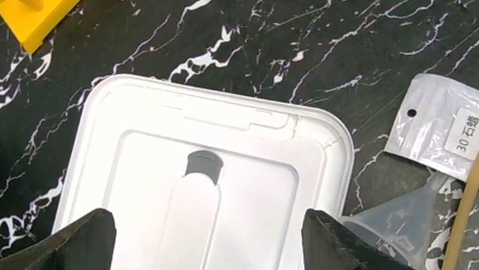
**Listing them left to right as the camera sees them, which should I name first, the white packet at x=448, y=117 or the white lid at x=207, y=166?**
the white lid

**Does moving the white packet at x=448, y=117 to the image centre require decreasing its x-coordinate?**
yes

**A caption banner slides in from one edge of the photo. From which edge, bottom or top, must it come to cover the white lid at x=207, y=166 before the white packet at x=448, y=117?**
bottom

